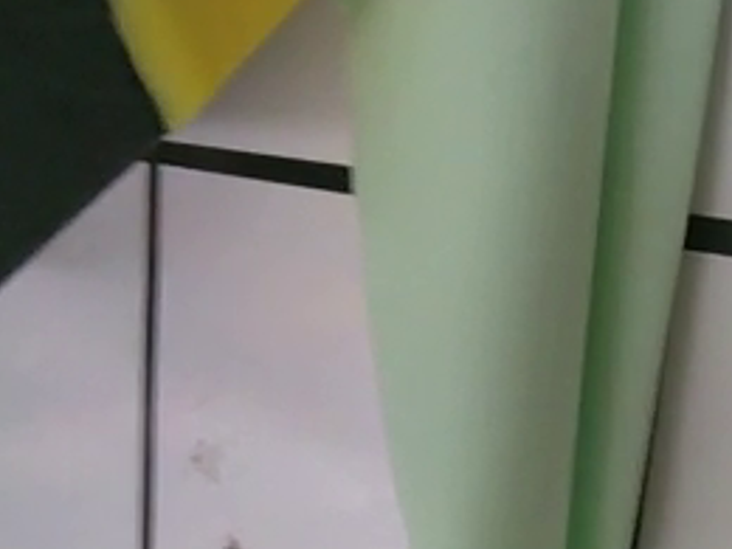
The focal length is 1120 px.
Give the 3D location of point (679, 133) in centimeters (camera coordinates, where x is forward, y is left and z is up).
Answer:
(12.1, -3.4, 1.5)

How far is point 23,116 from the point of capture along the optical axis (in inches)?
4.44

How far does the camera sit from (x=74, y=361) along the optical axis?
21.9 cm

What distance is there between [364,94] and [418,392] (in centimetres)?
3.9

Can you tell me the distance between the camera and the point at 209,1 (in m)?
0.12

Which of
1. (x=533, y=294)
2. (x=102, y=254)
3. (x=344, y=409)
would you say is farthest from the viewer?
(x=102, y=254)

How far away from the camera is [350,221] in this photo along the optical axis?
16.3 cm

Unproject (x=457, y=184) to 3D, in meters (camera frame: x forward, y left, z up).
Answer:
(0.123, -0.010, 0.010)

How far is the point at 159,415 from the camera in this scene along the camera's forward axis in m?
0.20

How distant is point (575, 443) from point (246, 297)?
0.229 ft

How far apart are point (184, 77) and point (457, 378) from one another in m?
0.04

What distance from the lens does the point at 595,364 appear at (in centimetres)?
12.7

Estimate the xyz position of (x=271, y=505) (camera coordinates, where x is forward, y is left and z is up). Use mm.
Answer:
(179, 15, -37)

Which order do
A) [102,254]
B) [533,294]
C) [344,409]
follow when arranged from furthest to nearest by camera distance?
[102,254], [344,409], [533,294]

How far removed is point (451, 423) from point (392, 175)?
30 mm

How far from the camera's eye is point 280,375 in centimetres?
17.6

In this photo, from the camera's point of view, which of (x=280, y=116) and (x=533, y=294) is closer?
(x=533, y=294)

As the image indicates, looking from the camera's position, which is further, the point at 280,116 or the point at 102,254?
the point at 102,254

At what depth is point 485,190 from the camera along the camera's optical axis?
4.74 inches

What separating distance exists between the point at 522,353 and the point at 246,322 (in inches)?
2.77

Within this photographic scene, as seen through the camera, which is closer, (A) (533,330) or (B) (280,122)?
(A) (533,330)

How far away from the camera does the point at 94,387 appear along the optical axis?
8.41 inches

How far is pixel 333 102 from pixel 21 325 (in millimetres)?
98
